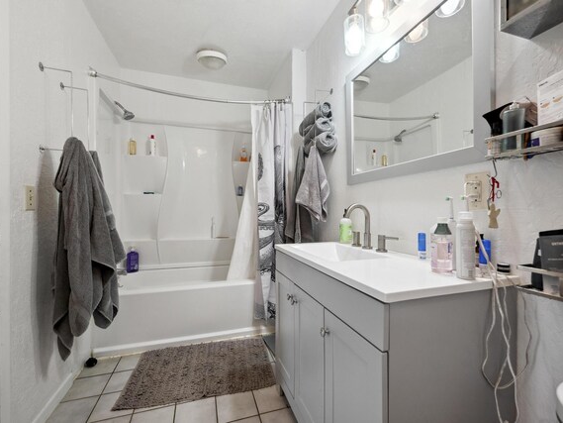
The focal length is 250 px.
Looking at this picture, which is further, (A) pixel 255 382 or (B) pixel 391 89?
(A) pixel 255 382

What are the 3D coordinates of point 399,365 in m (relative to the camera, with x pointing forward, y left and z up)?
(0.61, -0.29, -0.37)

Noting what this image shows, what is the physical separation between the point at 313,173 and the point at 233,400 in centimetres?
142

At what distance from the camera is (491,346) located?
0.70m

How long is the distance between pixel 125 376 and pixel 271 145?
1.92m

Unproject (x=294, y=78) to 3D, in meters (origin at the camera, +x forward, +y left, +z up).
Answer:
(2.20, -0.11, 1.16)

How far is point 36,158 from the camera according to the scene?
1.23 meters

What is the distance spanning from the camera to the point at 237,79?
2.79 m

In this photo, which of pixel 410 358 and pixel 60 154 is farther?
pixel 60 154

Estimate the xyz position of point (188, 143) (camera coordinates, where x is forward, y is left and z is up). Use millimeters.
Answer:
(2841, 1058, 776)

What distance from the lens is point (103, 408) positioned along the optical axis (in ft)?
4.35

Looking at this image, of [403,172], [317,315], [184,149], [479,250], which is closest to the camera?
[479,250]

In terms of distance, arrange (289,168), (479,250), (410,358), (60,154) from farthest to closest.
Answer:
(289,168) > (60,154) > (479,250) > (410,358)

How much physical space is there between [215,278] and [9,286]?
1851 millimetres

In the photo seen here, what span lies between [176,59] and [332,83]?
160 centimetres

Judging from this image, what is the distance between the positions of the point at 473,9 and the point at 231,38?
5.87ft

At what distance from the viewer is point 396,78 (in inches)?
48.6

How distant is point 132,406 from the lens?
1331 millimetres

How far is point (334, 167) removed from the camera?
1.77 metres

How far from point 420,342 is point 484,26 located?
0.99 metres

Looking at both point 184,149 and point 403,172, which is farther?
point 184,149

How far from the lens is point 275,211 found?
2072 mm

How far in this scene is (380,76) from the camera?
1326 mm
